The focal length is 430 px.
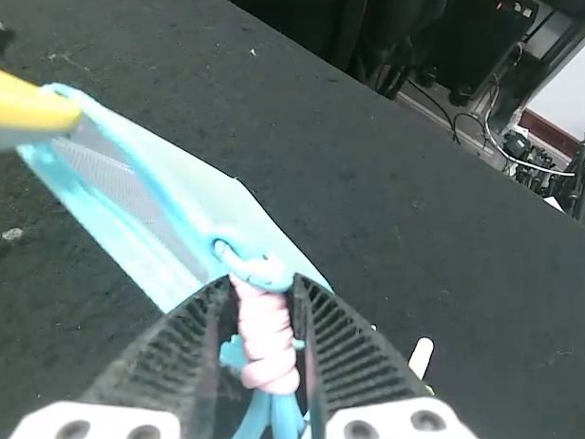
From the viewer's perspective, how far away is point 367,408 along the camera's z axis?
81 millimetres

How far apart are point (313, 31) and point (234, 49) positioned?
0.261 meters

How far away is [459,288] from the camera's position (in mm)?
354

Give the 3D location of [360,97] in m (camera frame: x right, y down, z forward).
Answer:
(0.069, -0.123, 0.433)

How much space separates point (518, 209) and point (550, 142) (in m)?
1.505

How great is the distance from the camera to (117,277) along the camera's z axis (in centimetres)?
30.1

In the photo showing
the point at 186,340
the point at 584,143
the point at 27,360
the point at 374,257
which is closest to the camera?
the point at 186,340

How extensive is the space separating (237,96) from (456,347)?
0.931ft

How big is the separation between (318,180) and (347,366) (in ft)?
0.947

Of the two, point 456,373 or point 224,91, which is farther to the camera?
point 224,91

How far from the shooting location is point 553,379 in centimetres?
33.5

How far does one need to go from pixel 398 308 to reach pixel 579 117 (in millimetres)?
1581

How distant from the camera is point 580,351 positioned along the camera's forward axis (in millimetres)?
352

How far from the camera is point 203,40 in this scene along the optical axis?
0.426m

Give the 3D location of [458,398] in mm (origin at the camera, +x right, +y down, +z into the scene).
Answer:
(118, 128, 313)

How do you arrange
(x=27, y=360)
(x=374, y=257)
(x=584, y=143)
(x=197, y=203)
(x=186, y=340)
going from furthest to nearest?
(x=584, y=143) → (x=374, y=257) → (x=27, y=360) → (x=197, y=203) → (x=186, y=340)

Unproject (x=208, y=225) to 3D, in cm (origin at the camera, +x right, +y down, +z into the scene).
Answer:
(-2.7, 0.2, 13.6)

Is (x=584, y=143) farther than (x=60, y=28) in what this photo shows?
Yes

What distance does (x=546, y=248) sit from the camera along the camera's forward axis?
392 millimetres

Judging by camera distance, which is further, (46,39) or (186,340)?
(46,39)

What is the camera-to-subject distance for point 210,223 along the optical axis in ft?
0.448

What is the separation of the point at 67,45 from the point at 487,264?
41.9 centimetres

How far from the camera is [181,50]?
16.26 inches
